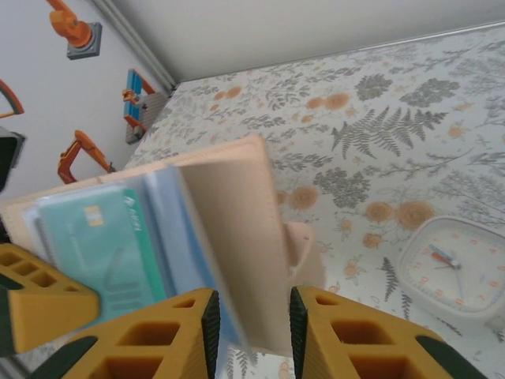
Estimate the distance between the camera and the teal credit card.
a) 16.3 cm
b) 9.3 cm
a

By how much should the gripper move forward to bring its tips level with the clock?
a) 2.9 cm
b) 8.8 cm
c) 5.1 cm
d) 15.4 cm
d

With a tolerance of 4 cm, is the gripper pointed at the teal credit card?
a) No
b) Yes
a

